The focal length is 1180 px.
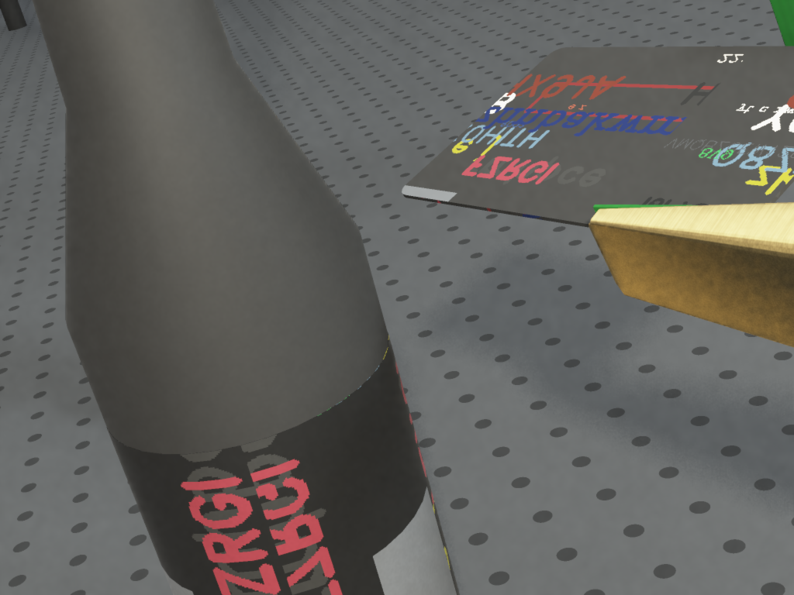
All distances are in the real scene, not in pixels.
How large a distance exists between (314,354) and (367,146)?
1.872 feet

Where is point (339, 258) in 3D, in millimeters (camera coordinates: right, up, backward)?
(-11, 7, -219)

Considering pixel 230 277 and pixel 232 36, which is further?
pixel 232 36

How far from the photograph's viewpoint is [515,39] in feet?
3.099

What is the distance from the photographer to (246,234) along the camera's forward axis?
0.208 meters

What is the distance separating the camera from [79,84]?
0.672 feet

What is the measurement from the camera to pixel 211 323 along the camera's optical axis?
8.12 inches

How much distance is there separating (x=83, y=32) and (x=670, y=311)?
31.8cm

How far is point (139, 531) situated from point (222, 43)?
0.248 metres

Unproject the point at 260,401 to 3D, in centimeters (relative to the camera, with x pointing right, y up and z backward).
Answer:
(-2.5, -1.9, -21.3)

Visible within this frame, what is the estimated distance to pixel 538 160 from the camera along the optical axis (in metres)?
0.229

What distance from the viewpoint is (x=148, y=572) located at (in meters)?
0.392

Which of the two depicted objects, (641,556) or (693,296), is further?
(641,556)

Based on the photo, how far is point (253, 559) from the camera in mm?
226

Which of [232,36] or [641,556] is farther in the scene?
[232,36]

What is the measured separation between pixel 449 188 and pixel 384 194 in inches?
17.45

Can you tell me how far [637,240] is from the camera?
0.181m

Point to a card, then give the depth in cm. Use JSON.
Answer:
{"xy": [626, 134], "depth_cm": 22.1}
